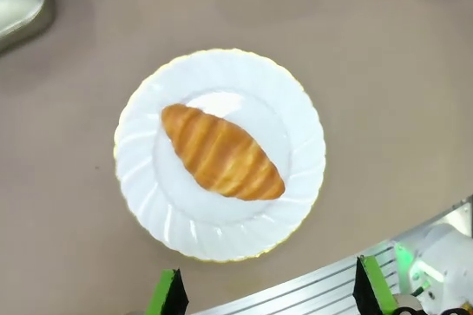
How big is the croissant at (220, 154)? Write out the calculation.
Actual span ≈ 12.4 cm
Edge pixels: (179, 104), (257, 199)
Apparent span = sqrt((257 - 179)^2 + (199 - 104)^2) = 123 px
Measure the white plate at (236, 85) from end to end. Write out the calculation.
Actual span ≈ 22.3 cm
Edge pixels: (219, 49), (219, 260)
Apparent span = 260 - 49 = 211 px
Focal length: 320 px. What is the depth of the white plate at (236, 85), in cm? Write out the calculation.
Depth = focal length * actual span / apparent span = 320 * 22.3 / 211 = 33.8 cm
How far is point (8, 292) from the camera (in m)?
0.294
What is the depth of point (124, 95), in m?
0.306
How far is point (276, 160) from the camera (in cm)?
34.1
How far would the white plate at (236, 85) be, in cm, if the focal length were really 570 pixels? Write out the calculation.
Depth = focal length * actual span / apparent span = 570 * 22.3 / 211 = 60.2 cm
